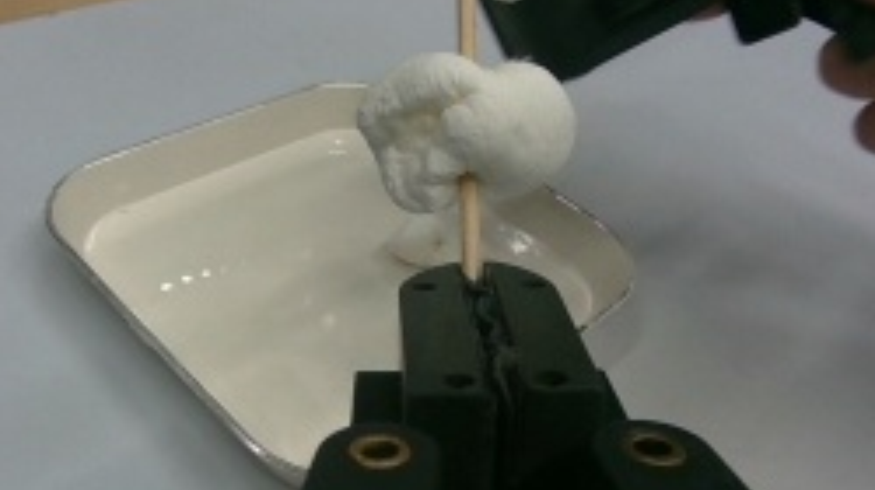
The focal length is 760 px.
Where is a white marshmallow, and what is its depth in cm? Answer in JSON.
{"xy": [456, 120], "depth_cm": 8.8}
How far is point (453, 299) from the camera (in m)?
0.097
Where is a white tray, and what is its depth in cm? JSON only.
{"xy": [225, 225], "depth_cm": 26.4}
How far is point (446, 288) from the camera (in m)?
0.100
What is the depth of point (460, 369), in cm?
8.1
